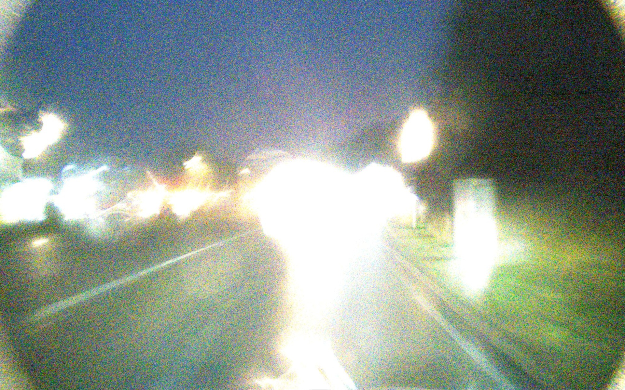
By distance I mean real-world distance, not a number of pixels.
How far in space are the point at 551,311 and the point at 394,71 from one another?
589 inches

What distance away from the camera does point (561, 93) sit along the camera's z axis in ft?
45.1

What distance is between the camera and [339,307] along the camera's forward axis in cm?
710

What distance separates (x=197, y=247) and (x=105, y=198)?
2006 inches

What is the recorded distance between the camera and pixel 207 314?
6512 millimetres

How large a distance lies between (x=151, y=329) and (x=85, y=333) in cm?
68

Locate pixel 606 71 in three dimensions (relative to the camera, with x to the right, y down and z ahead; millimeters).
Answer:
(6319, -2519, 11503)

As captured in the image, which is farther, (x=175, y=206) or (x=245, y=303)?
(x=175, y=206)

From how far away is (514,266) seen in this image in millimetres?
9736

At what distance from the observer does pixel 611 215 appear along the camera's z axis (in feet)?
30.6

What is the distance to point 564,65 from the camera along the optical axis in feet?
46.0

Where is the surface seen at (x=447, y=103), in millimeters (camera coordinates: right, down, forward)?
(5100, -3328, 20644)

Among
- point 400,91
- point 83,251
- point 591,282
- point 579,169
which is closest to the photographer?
point 591,282

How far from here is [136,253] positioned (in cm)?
1231

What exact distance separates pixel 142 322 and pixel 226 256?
5.99m

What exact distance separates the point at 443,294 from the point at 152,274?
5094 millimetres

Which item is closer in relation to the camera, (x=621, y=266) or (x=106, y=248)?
(x=621, y=266)

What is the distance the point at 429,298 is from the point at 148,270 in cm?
529

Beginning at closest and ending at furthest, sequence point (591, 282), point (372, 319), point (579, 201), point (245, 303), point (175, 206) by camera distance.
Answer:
point (372, 319) < point (245, 303) < point (591, 282) < point (579, 201) < point (175, 206)

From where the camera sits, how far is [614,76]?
456 inches

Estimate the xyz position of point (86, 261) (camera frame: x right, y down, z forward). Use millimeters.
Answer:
(-4800, 1388, 10917)

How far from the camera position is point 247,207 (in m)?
37.1

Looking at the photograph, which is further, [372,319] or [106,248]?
[106,248]
